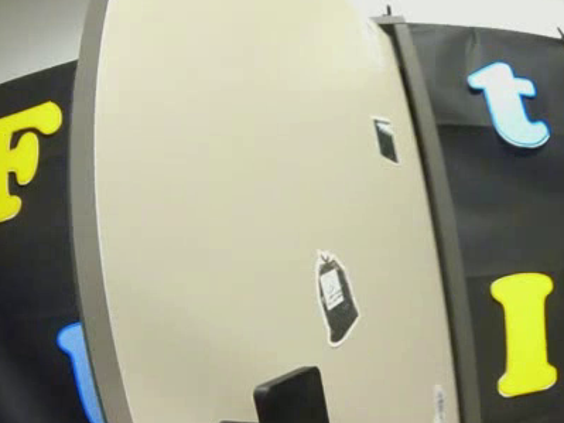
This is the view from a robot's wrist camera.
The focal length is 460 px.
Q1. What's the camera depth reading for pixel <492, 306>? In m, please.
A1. 0.875

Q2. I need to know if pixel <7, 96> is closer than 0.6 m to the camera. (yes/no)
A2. no

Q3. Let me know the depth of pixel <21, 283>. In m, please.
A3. 0.809

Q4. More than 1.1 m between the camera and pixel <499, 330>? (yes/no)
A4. no

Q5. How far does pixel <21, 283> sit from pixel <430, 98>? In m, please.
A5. 0.965

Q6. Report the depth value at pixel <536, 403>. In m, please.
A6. 0.816

